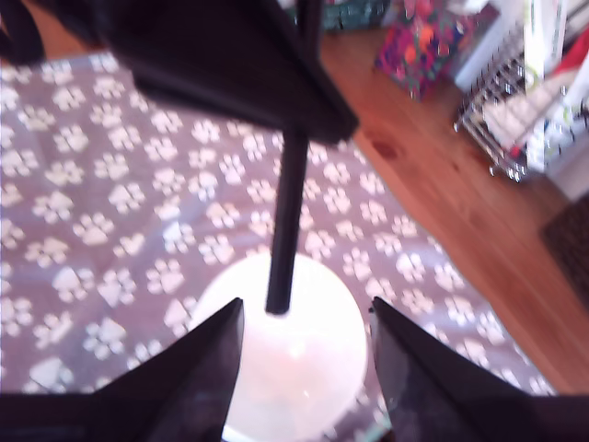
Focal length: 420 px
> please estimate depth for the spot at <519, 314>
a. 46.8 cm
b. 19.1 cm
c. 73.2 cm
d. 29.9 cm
a. 46.8 cm
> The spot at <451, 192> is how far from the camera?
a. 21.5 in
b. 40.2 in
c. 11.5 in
a. 21.5 in
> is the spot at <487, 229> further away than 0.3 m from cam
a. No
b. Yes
b. Yes
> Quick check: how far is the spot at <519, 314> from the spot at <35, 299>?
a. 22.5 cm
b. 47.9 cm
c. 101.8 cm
b. 47.9 cm
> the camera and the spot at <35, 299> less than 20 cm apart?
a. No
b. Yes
a. No
